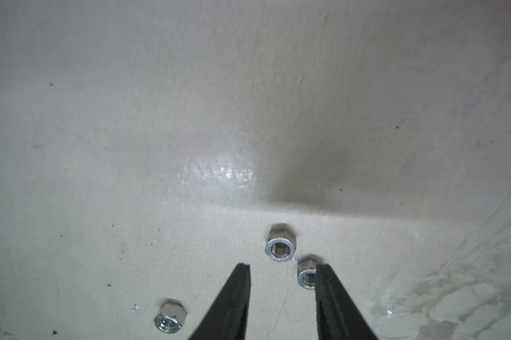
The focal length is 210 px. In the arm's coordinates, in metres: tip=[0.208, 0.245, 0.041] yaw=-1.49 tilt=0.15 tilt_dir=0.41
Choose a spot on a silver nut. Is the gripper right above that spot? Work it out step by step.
Silver nut: at (171, 318)
Spot straight below the gripper: (286, 232)
Error right in the picture ≈ -0.084 m
Error up in the picture ≈ -0.075 m
Picture right, in the arm's axes = (cos(yaw), sin(yaw)) = (cos(-1.49), sin(-1.49)) = (0.081, -0.997)
Picture up, in the arm's axes = (-sin(yaw), cos(yaw)) = (0.997, 0.081)
Move = error right × picture right + error up × picture up = -0.084 × (0.081, -0.997) + (-0.075) × (0.997, 0.081) = (-0.082, 0.078) m
New position = tip + move = (0.208, 0.245) + (-0.082, 0.078) = (0.126, 0.323) m
Length of the move = √((-0.082)² + 0.078²) = 0.113 m
Lined up (within 0.02 m)? 0.113 ≥ 0.02, so no
